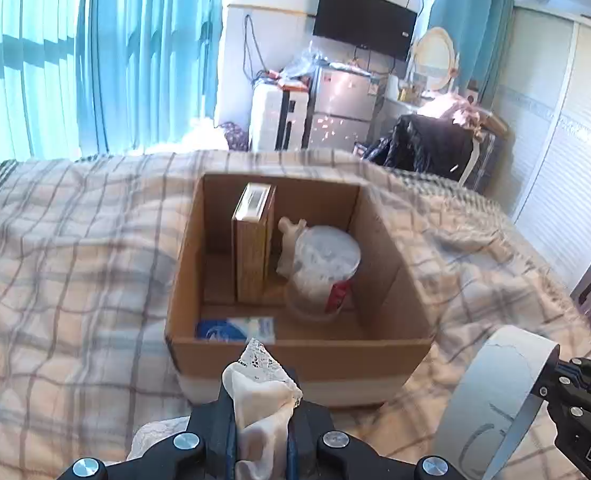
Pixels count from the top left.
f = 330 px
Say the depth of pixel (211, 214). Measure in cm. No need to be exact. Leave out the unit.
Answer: 38
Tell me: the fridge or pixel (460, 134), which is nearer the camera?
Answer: pixel (460, 134)
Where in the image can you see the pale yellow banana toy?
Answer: not in view
